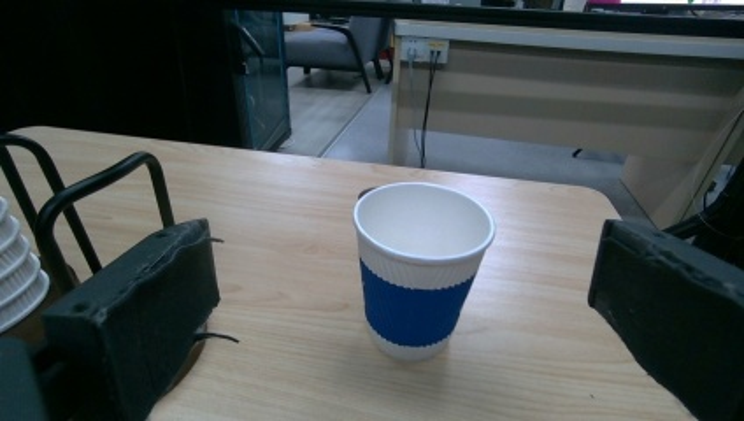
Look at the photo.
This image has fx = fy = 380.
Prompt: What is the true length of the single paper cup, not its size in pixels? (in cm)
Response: ~10.8 centimetres

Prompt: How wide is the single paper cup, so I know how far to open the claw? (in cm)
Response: ~6.2 centimetres

